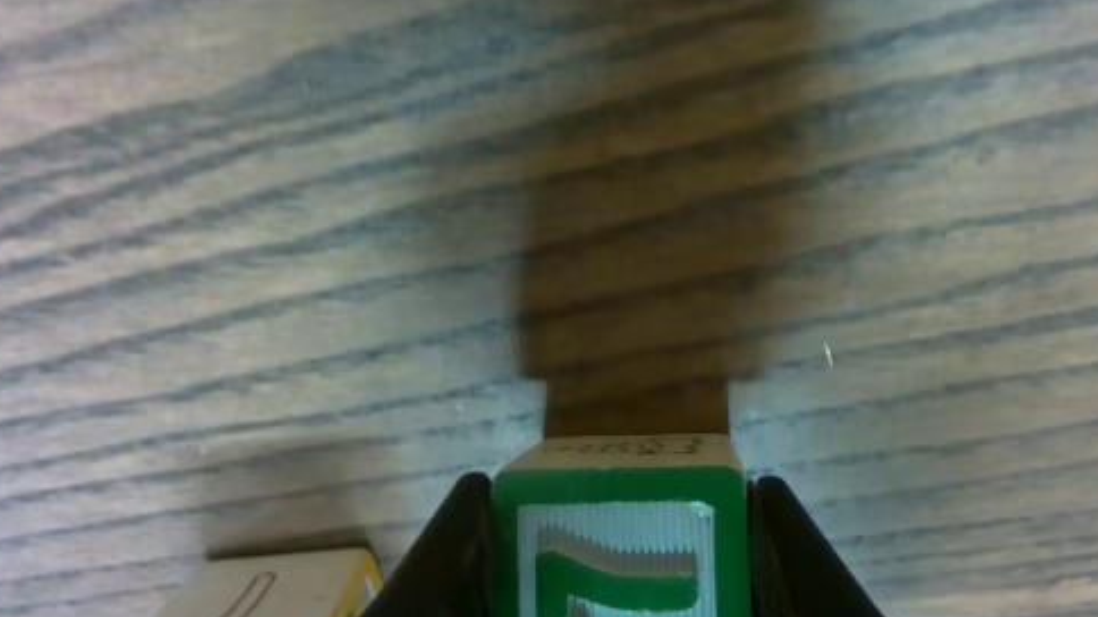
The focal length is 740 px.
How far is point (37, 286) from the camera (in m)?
0.108
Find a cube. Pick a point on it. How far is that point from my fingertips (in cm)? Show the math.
Where the fingertips would meet: pixel (647, 520), depth ≈ 9.5 cm
Cube: pixel (622, 584), depth ≈ 7.9 cm
Forward = object depth - fingertip depth = 7.9 - 9.5 = -1.6 cm
Right of the fingertips ≈ -0.3 cm
Down from the fingertips ≈ 0.1 cm
Distance = sqrt(forward^2 + right^2 + down^2) = sqrt((-1.6)^2 + (-0.3)^2 + 0.1^2) = 1.6 cm
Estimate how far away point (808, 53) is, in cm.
9.4
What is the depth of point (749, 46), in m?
0.093
